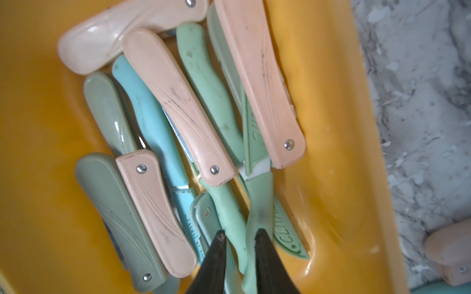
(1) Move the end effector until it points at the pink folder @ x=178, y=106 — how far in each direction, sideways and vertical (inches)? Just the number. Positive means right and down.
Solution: -1.4, -2.5
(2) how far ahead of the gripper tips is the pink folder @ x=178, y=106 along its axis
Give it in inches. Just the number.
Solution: 1.4
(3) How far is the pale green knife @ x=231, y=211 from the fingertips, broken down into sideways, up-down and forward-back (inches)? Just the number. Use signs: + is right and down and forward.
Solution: -0.2, -0.1, 0.7
